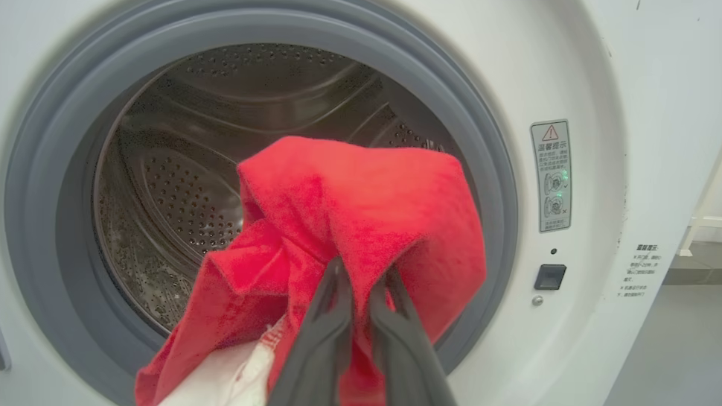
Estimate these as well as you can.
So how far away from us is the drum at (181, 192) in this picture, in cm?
Roughly 57.7 cm from the viewpoint.
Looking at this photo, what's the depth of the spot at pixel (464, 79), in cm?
Around 22.1 cm.
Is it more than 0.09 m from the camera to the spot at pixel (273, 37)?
yes
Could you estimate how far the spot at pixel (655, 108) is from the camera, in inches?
About 9.0 in.
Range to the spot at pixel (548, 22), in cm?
The depth is 21.3 cm.
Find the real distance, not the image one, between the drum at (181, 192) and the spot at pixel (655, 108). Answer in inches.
Around 23.2 in, point to point.
